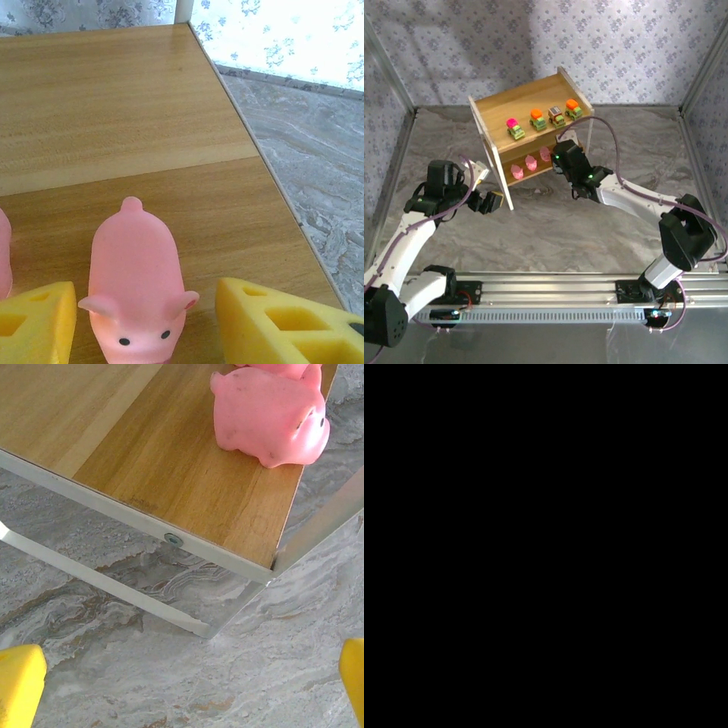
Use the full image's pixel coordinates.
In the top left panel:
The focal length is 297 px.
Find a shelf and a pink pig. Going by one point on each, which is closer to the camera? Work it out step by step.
Shelf: at (89, 98), depth ≈ 15.9 cm
Pink pig: at (130, 254), depth ≈ 8.6 cm
Depths: 8.6 < 15.9
Closer: pink pig
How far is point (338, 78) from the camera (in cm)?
42.7
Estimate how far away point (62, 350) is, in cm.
8.1
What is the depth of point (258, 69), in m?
0.439
